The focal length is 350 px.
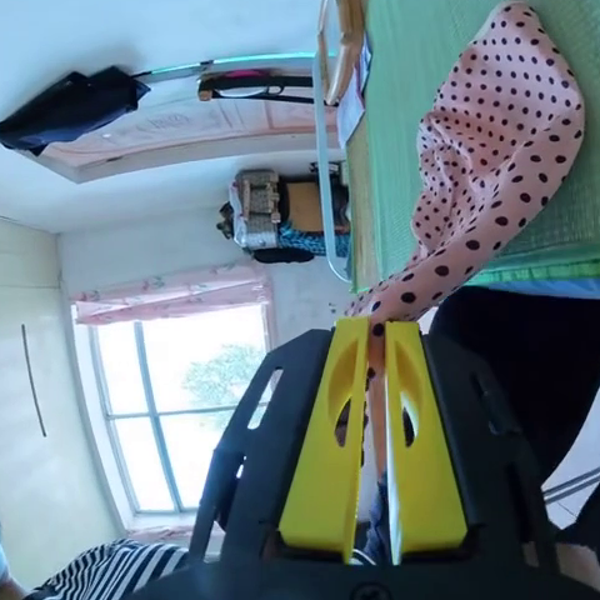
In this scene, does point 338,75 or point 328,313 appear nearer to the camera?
point 338,75

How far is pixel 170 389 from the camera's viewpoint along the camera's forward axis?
436.8cm

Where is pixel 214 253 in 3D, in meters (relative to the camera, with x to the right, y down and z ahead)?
(-0.983, -0.532, 3.997)

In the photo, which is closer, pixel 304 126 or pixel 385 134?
pixel 385 134

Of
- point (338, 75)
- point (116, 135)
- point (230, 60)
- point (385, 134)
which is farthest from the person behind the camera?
point (116, 135)

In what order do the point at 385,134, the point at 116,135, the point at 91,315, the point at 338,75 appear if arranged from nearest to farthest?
the point at 385,134
the point at 338,75
the point at 116,135
the point at 91,315

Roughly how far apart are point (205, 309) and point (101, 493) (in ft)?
9.812

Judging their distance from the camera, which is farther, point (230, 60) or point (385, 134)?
point (230, 60)

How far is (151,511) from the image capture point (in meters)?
4.451

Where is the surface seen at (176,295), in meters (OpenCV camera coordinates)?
(-1.430, -0.064, 4.014)

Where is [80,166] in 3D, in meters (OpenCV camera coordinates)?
(-1.976, -1.176, 2.754)

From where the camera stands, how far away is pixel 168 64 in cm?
159.0

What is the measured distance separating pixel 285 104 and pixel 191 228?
215.2 centimetres

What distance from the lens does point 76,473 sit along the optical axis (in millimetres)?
3743

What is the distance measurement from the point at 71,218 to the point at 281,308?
2.661 m

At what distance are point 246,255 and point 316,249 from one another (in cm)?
88.3

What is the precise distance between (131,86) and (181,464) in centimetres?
445.0

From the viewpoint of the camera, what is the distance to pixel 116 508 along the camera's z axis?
160.72 inches

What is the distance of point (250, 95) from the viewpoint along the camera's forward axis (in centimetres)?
180.5

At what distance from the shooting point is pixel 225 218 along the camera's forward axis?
337.6cm

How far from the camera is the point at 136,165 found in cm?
281.9

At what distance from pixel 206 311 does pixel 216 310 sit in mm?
117

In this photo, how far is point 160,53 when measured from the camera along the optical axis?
1.492 meters
